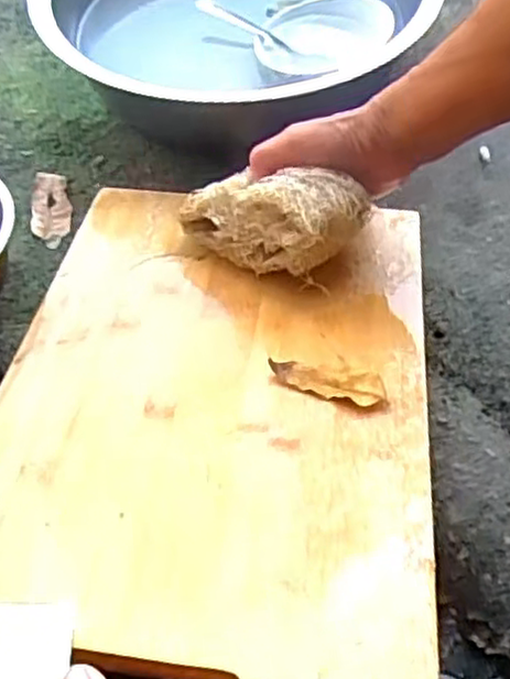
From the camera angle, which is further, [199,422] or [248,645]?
[199,422]

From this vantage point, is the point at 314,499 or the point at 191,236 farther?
the point at 191,236

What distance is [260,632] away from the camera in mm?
374

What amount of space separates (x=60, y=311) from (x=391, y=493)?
25.2cm

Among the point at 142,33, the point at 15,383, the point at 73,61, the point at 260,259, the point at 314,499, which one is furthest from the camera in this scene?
the point at 142,33

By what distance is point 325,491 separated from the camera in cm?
43.0

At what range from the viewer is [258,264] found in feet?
1.748

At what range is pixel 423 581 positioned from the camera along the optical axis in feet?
1.279

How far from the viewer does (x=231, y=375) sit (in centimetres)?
48.9

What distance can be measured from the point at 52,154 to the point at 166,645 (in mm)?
466

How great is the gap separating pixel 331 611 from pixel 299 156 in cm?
28.3

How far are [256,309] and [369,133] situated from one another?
5.47 inches

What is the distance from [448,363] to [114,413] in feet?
0.778

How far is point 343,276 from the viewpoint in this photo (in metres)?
0.559

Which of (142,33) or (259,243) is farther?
(142,33)

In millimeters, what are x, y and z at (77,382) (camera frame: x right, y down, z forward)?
(-109, 26, 483)

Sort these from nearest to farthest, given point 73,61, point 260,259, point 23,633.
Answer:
point 23,633 < point 260,259 < point 73,61

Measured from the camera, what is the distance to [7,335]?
0.561 metres

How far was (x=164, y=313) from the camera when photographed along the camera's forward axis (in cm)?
52.8

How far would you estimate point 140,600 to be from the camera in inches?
15.11

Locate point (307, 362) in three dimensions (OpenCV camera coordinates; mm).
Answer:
(33, 14, 492)

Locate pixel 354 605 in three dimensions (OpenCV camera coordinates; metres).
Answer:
(0.047, 0.127, 0.382)

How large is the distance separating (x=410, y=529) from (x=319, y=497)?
5.0cm
